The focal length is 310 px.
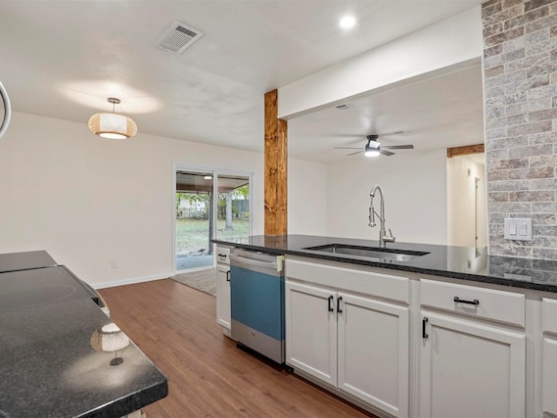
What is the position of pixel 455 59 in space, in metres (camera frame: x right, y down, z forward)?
(1.16, -0.98, 1.98)

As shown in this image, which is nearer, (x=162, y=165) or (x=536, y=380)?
(x=536, y=380)

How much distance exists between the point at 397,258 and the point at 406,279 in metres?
0.61

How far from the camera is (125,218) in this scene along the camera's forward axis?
5.06 meters

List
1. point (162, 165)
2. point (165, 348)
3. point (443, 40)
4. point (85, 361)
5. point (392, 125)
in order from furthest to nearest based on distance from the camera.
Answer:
point (162, 165), point (392, 125), point (165, 348), point (443, 40), point (85, 361)

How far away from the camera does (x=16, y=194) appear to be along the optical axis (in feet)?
13.6

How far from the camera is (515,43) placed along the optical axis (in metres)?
1.70

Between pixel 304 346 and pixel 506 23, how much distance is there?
2.33 metres

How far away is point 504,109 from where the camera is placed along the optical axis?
1.73 m

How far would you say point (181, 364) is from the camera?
96.9 inches

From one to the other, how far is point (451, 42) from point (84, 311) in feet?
8.10

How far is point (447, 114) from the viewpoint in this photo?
3.92 metres

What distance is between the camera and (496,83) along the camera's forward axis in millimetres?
1760

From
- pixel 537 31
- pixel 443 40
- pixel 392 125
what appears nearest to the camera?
pixel 537 31

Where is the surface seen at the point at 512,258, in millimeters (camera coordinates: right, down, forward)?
(1282, 273, 1649)

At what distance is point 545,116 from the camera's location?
1587 mm

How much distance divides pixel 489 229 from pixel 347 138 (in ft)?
12.8

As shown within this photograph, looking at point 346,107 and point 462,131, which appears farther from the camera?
point 462,131

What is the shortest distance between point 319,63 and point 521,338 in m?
2.41

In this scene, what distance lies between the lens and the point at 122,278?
501 centimetres

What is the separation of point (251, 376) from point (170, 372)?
61cm

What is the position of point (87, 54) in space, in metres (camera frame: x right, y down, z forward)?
(-1.56, -1.27, 2.62)

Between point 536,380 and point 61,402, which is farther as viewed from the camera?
point 536,380
